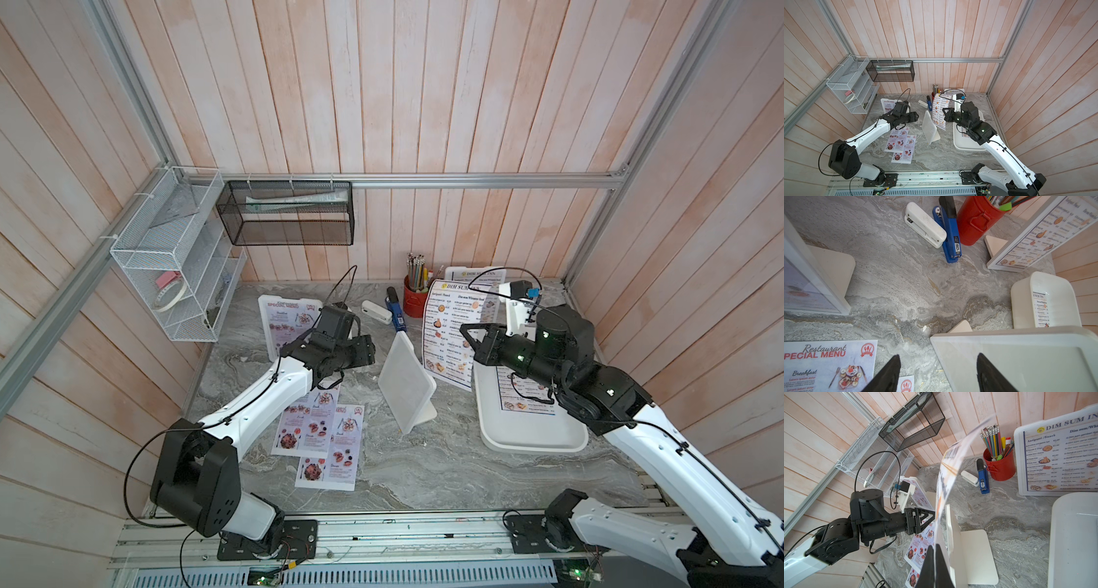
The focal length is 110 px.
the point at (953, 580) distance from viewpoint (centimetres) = 23
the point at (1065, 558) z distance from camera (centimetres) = 27
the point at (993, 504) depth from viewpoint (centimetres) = 44
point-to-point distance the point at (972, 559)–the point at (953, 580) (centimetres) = 19
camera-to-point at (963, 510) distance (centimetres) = 50
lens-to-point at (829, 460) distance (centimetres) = 59
